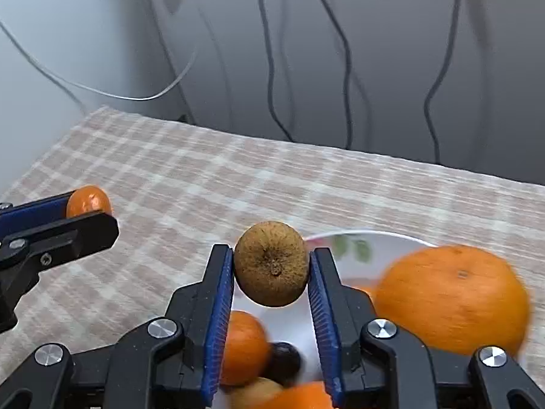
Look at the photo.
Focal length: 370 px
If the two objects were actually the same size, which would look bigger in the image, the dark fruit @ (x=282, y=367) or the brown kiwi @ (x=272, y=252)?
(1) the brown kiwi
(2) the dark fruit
(1)

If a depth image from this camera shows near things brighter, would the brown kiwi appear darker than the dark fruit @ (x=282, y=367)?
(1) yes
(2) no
(2)

